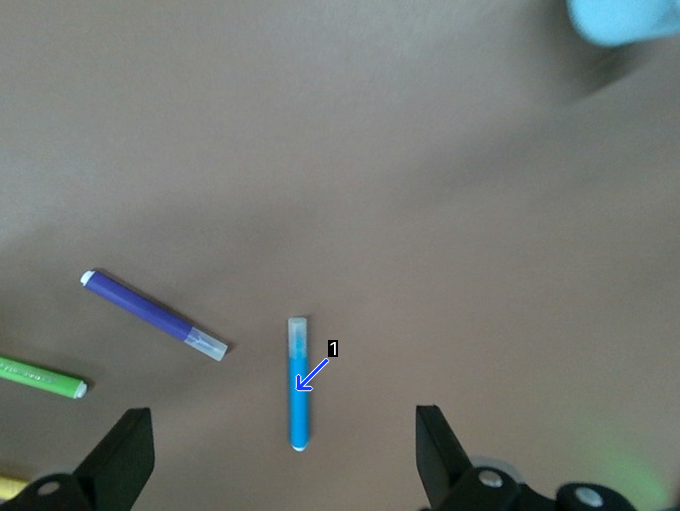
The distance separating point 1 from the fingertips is 24 cm.
